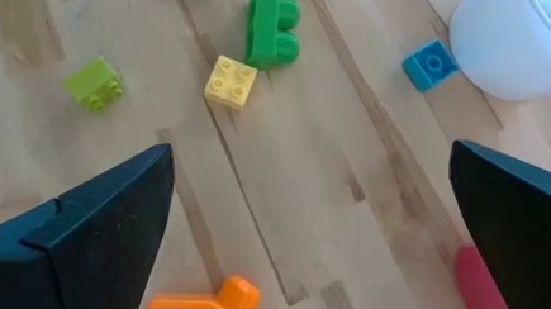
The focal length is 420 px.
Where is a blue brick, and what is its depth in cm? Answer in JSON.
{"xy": [430, 66], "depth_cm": 34.5}
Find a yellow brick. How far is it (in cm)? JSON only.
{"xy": [232, 77], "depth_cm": 31.7}
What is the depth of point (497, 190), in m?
0.088
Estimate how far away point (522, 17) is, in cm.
27.8
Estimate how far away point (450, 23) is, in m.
0.387
